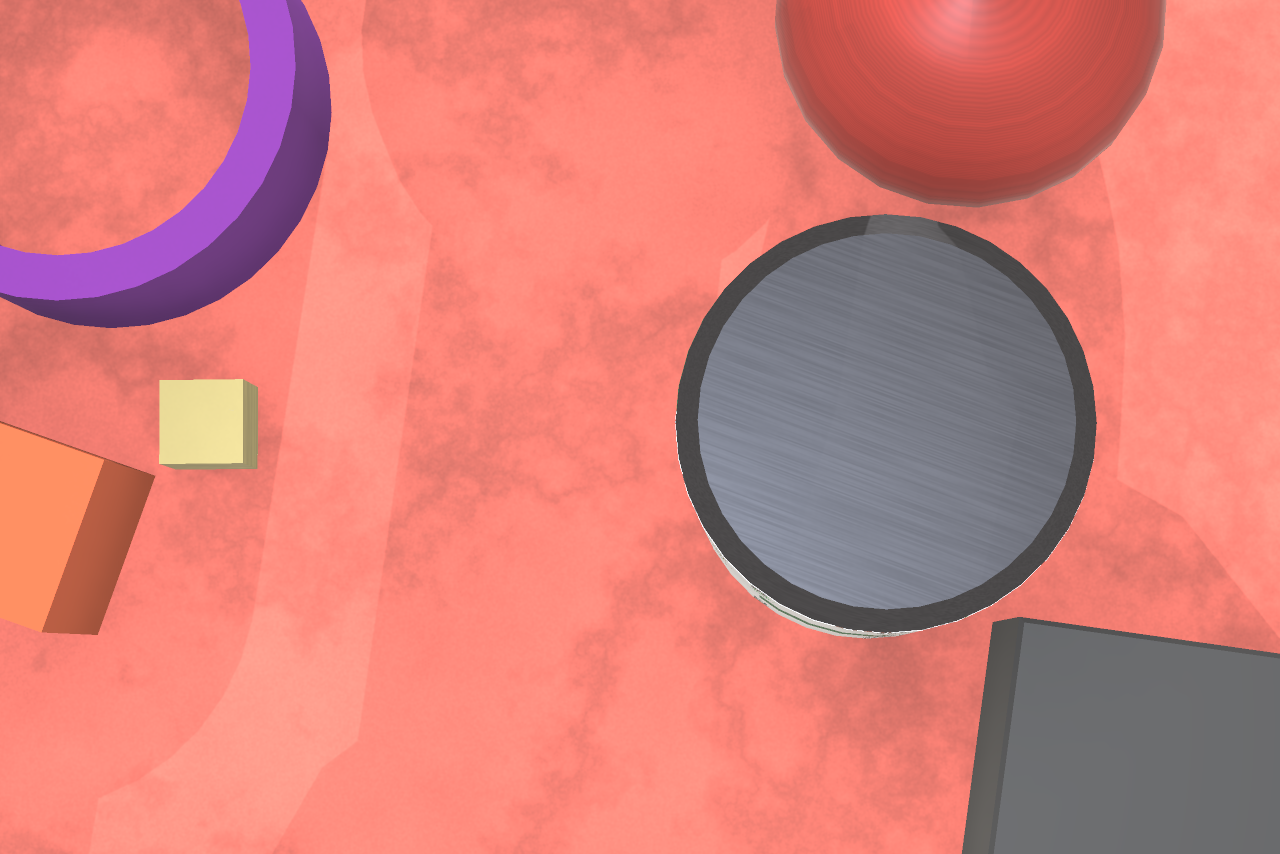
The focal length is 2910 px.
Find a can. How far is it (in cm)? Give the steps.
Pixel: (885, 425)
Endpoints: (696, 511), (1076, 336)
Apparent span = √((1076 − 696)² + (511 − 336)²) = 418 px
Real span ≈ 7.3 cm
Distance = focal length × real span ÷ apparent span = 2910 × 7.3 ÷ 418 = 50.8 cm
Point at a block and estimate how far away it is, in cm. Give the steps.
Pixel: (208, 424)
Endpoints: (159, 424), (257, 424)
Apparent span = 257 − 159 = 98 px
Real span ≈ 2.1 cm
Distance = focal length × real span ÷ apparent span = 2910 × 2.1 ÷ 98 = 62.4 cm
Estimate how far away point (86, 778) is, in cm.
61.9
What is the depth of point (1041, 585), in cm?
61.4
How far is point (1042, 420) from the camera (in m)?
0.507
